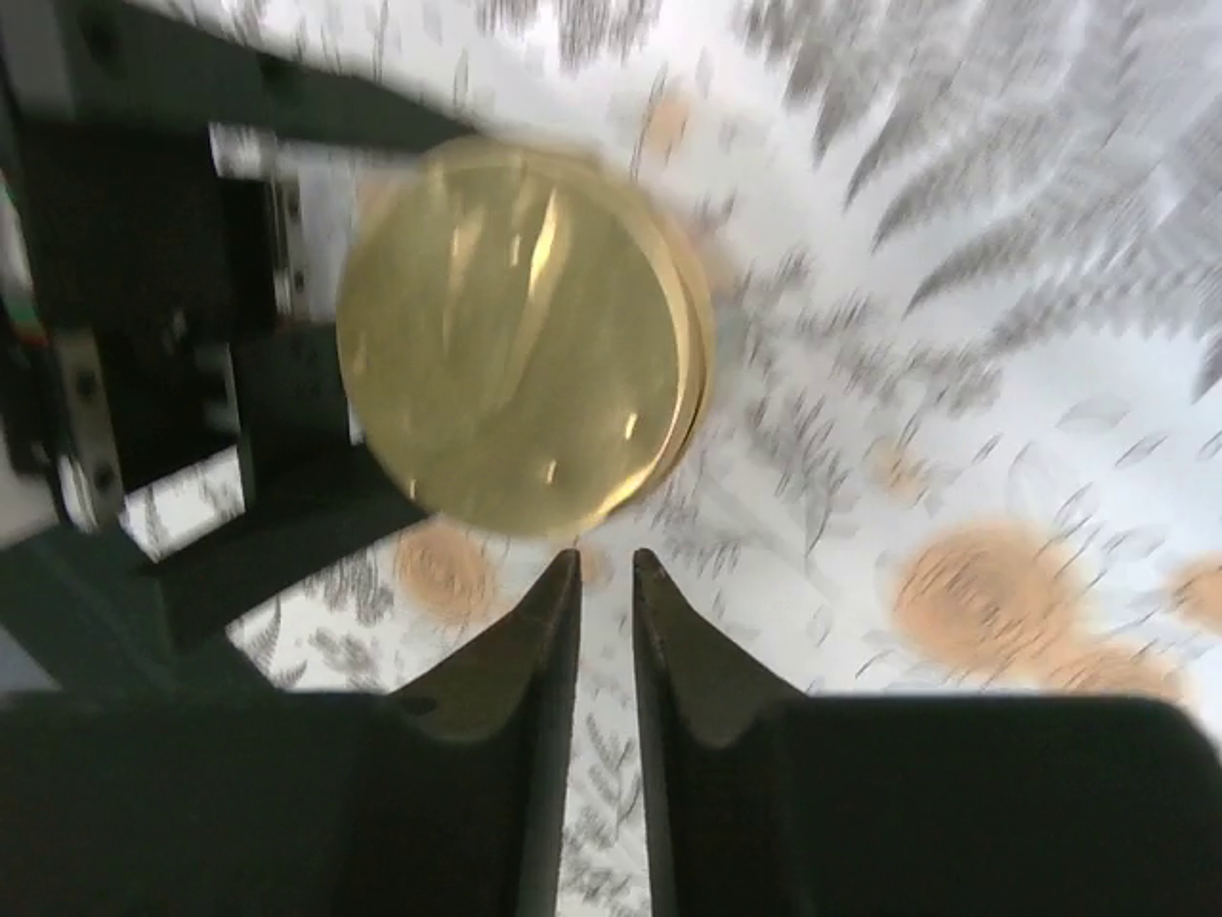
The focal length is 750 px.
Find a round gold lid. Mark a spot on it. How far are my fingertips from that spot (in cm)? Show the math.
Where the fingertips would meet: at (604, 563), depth ~ 14.9 cm
Round gold lid: at (516, 329), depth ~ 15.2 cm
Forward = object depth - fingertip depth = 15.2 - 14.9 = 0.3 cm
Right of the fingertips ~ -1.8 cm
Down from the fingertips ~ -4.7 cm
Distance = sqrt(forward**2 + right**2 + down**2) = sqrt(0.3**2 + (-1.8)**2 + (-4.7)**2) = 5.0 cm
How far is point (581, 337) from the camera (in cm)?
14.7
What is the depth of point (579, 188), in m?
0.140
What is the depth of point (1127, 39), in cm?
15.7
